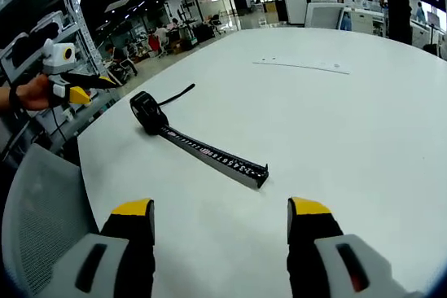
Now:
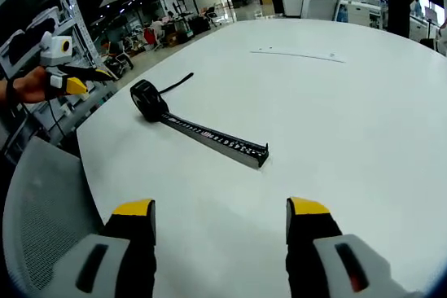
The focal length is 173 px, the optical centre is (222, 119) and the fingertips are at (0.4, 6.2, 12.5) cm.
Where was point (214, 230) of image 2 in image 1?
[214, 237]
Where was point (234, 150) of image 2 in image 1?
[232, 169]
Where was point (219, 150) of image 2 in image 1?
[218, 168]
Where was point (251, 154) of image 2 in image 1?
[250, 174]
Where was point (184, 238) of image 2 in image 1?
[184, 245]
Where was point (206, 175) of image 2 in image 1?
[204, 193]
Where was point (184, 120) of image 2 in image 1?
[183, 134]
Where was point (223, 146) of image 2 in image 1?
[222, 165]
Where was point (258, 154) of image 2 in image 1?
[257, 175]
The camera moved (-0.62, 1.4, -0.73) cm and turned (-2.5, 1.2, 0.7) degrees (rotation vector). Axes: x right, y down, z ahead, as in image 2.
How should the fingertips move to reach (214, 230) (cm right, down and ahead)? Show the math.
Same point in image 1: (214, 237)
Lens distortion: too large to triangulate
Depth: about 16.5 cm
Right of the camera: about -0.9 cm
Down from the camera: about 12.5 cm
From the fingertips = (right, down, depth) - fingertips = (-0.9, 12.5, 16.5) - (0.4, 6.2, 12.5) = (-1.3, 6.3, 4.0) cm
Is that point where the fingertips would close? no
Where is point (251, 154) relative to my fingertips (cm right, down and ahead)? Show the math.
Same point in image 1: (250, 174)
Lens distortion: too large to triangulate
Depth: about 21.7 cm
Right of the camera = (x - centre x) * depth / focal length = (251 - 222) * 21.7 / 173 = 3.6 cm
Down from the camera = (y - centre y) * depth / focal length = (154 - 119) * 21.7 / 173 = 4.4 cm
From the fingertips = (right, down, depth) - fingertips = (3.6, 4.4, 21.7) - (0.4, 6.2, 12.5) = (3.2, -1.8, 9.2) cm
Is that point where the fingertips would close? no
